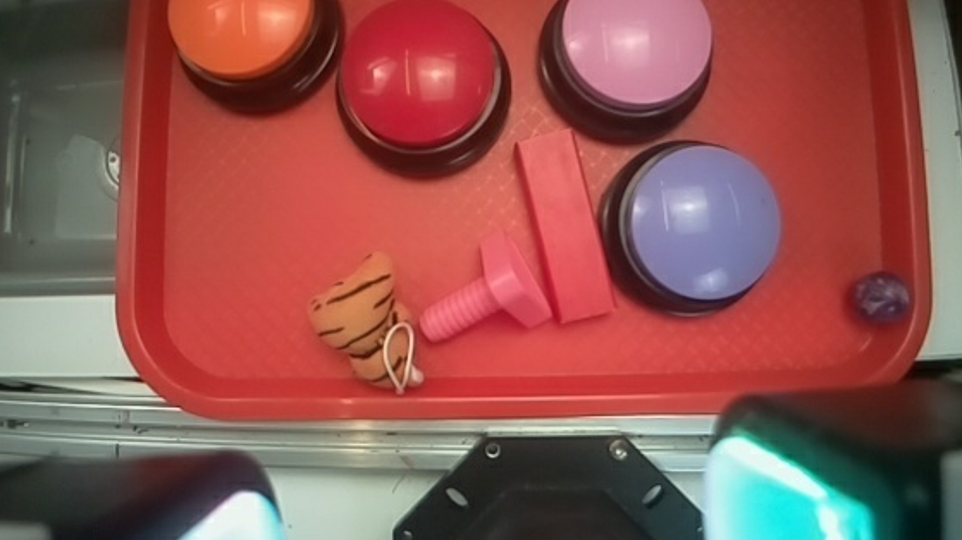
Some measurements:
the plush tiger depth from viewpoint = 27.7 centimeters
the purple button depth from viewpoint = 26.1 centimeters
the tiny dark purple ball depth from viewpoint = 27.4 centimeters
the red tray depth from viewpoint = 28.4 centimeters
the pink plastic bolt depth from viewpoint = 28.2 centimeters
the red block depth from viewpoint = 28.3 centimeters
